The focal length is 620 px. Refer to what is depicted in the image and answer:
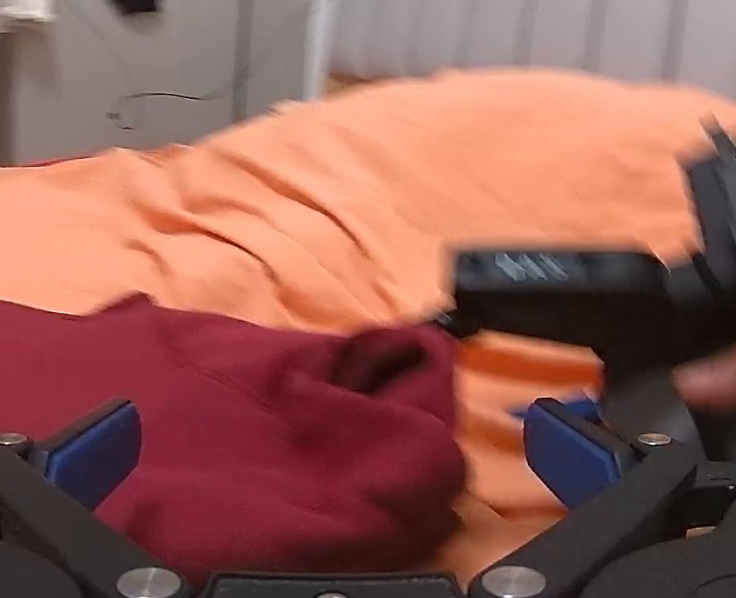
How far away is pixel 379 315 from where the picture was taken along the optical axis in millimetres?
474

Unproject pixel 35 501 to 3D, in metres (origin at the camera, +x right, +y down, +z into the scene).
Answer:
(-0.046, 0.029, 0.074)

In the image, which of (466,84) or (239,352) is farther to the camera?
(466,84)

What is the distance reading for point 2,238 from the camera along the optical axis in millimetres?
509

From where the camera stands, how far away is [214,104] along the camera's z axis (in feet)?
6.359

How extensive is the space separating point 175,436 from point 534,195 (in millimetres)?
426

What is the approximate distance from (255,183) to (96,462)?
525mm

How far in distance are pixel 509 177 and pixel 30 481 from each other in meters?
0.552

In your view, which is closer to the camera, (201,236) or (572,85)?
(201,236)

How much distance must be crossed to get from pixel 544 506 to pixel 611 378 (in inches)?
3.18

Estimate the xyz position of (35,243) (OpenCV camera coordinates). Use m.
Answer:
(-0.300, -0.047, 0.504)

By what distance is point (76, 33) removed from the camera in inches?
61.57

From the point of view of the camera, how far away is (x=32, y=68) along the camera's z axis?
1.527 meters

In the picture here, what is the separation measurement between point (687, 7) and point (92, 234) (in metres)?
0.959

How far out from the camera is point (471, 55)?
48.68 inches

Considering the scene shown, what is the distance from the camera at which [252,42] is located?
6.373ft

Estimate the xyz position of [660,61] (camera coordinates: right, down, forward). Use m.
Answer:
(0.506, -0.395, 0.924)

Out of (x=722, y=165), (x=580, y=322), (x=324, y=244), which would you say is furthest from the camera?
(x=324, y=244)

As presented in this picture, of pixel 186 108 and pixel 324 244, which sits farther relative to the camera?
pixel 186 108

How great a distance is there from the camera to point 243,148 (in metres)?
0.682

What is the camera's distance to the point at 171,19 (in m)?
1.740

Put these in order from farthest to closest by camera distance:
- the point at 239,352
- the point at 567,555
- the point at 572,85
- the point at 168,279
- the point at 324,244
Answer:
1. the point at 572,85
2. the point at 324,244
3. the point at 168,279
4. the point at 239,352
5. the point at 567,555
